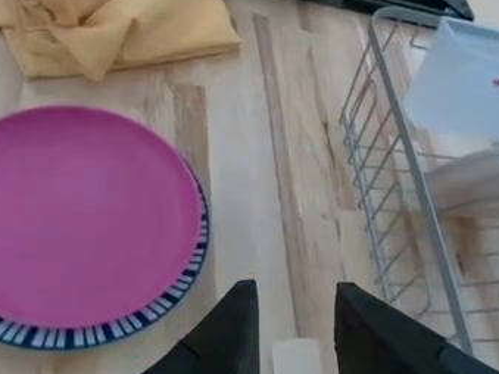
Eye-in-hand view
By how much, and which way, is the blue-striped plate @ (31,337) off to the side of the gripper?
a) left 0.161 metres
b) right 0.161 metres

a

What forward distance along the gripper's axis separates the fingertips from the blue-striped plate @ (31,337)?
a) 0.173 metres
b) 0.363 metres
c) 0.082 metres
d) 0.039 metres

a

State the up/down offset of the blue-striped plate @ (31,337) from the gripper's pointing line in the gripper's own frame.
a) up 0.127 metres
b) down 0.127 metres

b

